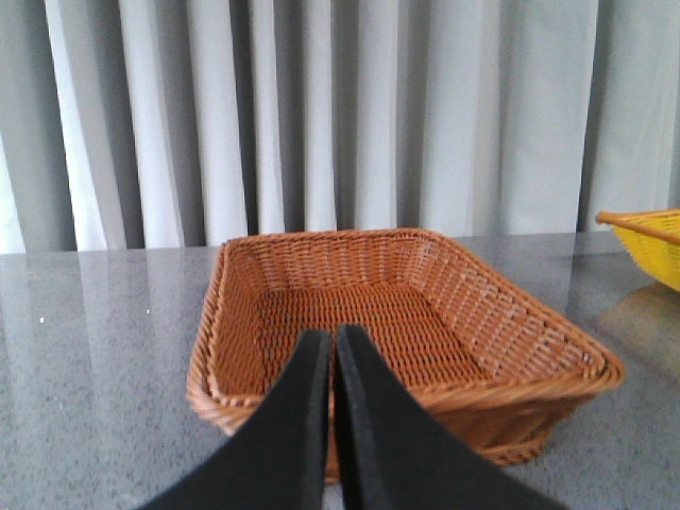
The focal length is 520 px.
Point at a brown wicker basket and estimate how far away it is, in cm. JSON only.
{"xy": [499, 320], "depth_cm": 40.1}
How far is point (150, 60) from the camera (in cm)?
68.5
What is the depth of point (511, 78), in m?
0.777
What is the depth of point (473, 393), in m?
0.260
